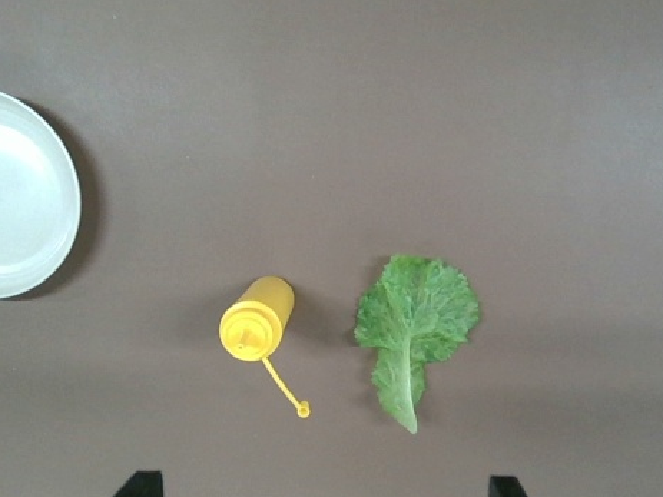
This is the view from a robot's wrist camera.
Prompt: Depth to point <660, 47>, please. In m, please. Return JSON.
Response: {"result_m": 0.520}

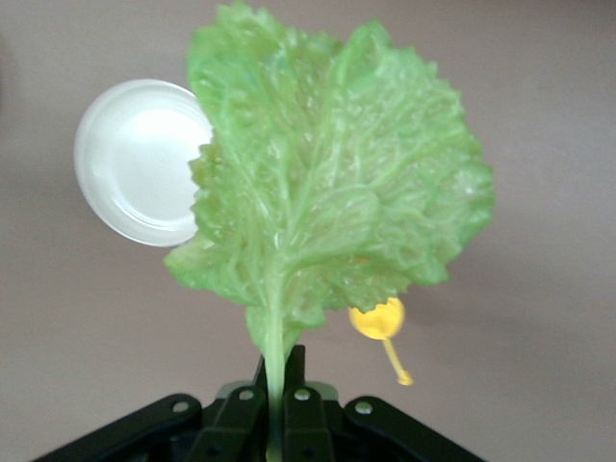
Prompt: Depth to point <191, 428>, please. In m, please. Return JSON.
Response: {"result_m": 0.106}

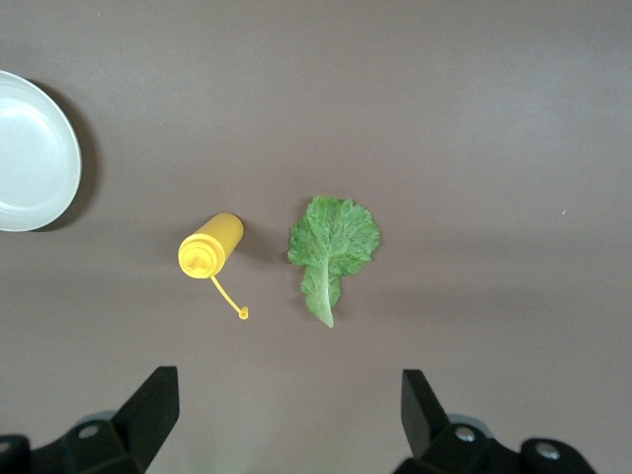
Prompt: Depth to point <70, 197>, please. In m, please. Return JSON.
Response: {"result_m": 0.490}

